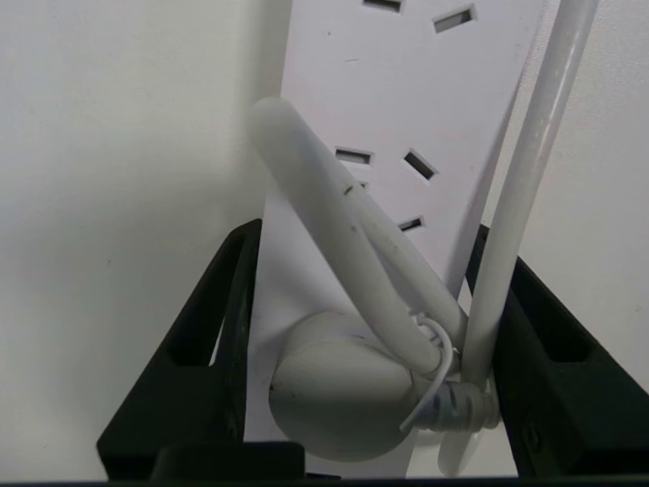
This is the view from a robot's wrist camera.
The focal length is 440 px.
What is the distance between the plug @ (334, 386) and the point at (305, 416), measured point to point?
1.2 centimeters
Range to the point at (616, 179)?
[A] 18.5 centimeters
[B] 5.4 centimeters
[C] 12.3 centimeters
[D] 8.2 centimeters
[C]
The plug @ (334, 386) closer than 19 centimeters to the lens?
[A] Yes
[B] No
[A]
